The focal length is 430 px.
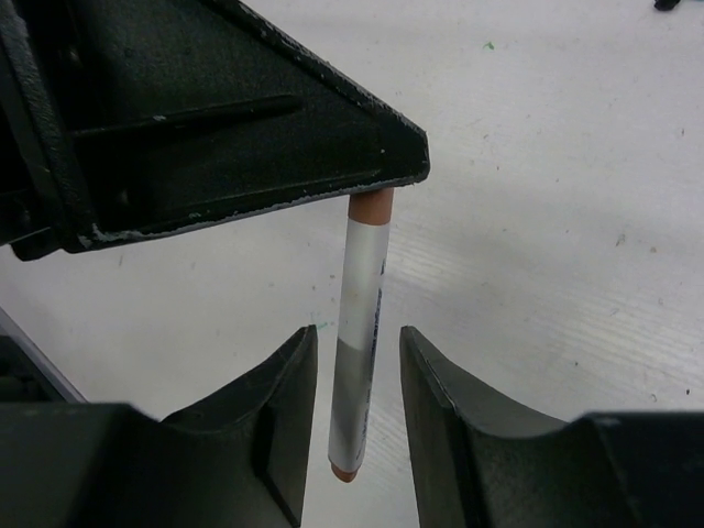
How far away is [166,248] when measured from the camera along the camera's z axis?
376 mm

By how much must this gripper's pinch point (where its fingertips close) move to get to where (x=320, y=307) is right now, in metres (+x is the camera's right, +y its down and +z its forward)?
(-0.025, 0.006, 0.140)

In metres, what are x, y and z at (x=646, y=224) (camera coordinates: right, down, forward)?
(0.145, -0.023, 0.218)

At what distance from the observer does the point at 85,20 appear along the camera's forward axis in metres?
0.088

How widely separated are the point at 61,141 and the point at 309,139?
5.0cm

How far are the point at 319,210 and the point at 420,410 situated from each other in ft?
0.769

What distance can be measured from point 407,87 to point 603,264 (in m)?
0.180

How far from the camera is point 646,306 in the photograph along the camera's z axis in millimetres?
208

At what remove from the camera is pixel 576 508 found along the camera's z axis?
1.34 inches

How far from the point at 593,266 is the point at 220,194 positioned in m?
0.197

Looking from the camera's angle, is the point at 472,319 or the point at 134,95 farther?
the point at 472,319

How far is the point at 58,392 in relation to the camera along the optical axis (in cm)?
37.9

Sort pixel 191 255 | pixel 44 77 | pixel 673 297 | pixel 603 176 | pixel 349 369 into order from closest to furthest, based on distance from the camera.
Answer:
pixel 44 77, pixel 349 369, pixel 673 297, pixel 603 176, pixel 191 255

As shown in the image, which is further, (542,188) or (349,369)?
(542,188)

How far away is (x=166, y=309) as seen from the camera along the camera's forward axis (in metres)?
0.355

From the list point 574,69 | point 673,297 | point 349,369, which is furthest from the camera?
point 574,69

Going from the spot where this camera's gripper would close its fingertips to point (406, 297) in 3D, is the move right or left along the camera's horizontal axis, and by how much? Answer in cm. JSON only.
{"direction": "right", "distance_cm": 2.9}

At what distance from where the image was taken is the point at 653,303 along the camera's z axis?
20.7cm

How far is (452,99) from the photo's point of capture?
28.9cm

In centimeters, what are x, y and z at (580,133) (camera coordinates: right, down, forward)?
(12.5, -7.9, 24.5)

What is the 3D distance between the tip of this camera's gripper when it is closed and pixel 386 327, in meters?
0.118

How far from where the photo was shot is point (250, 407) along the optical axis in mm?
80

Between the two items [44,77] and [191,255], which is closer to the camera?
[44,77]

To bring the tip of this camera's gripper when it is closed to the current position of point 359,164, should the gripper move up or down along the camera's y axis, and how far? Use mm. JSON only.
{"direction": "up", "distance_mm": 44}

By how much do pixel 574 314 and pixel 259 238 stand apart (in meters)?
0.223

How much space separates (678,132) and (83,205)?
26.7cm

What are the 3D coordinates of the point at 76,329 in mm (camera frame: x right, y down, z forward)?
(-268, 55, 403)
